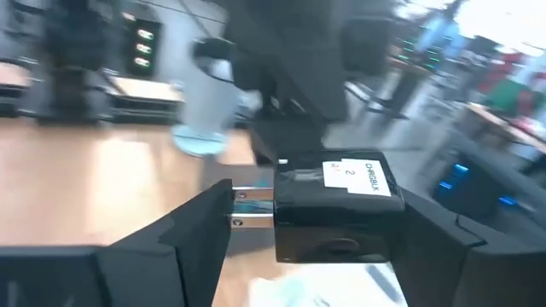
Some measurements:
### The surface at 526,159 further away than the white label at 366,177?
Yes

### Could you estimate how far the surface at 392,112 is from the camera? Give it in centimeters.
Around 364.8 centimeters

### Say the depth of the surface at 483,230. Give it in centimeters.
Around 6.8 centimeters

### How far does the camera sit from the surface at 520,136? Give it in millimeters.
Around 2526 millimeters

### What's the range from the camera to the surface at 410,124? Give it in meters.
Around 3.682 meters

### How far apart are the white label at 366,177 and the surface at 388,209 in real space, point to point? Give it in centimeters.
Around 1.2 centimeters

